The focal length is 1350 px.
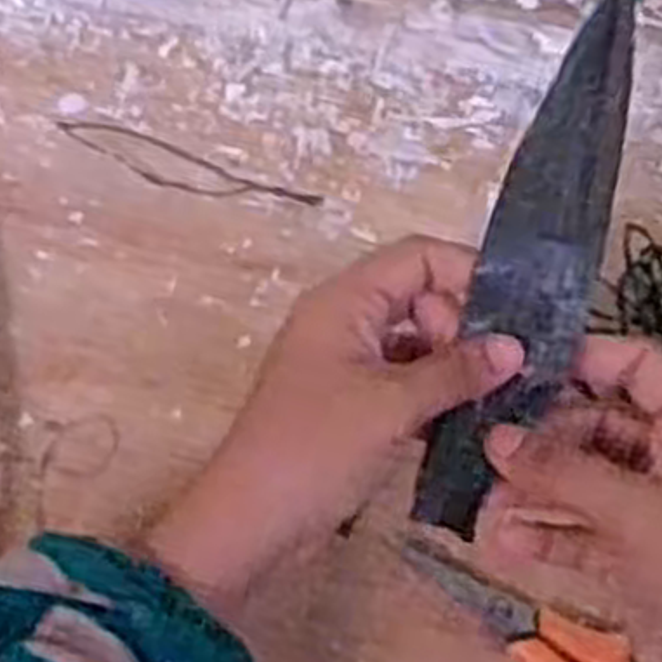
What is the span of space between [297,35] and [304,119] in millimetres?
53

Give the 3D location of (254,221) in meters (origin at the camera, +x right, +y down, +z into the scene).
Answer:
(-0.034, -0.048, 0.594)

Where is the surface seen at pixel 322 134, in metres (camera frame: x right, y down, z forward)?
(-0.004, -0.091, 0.625)

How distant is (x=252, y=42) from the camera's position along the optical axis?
655 millimetres

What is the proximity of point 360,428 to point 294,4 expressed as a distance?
0.998 ft

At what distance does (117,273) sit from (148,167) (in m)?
0.060

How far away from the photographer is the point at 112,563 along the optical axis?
40.3 cm

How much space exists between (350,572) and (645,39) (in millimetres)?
315

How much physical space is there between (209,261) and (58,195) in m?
0.078

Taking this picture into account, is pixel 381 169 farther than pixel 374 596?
Yes

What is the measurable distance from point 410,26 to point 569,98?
215 millimetres

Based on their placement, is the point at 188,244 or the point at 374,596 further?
the point at 188,244

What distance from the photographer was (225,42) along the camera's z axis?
65.4cm

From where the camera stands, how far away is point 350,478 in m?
0.426

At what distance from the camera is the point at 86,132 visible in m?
0.616

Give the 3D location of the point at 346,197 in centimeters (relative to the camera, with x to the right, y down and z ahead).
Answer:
(0.7, -6.0, 60.5)

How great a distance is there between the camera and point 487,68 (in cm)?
65.2

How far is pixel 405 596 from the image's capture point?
0.493 metres

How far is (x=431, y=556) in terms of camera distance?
1.632 feet

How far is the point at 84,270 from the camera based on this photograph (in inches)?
22.48
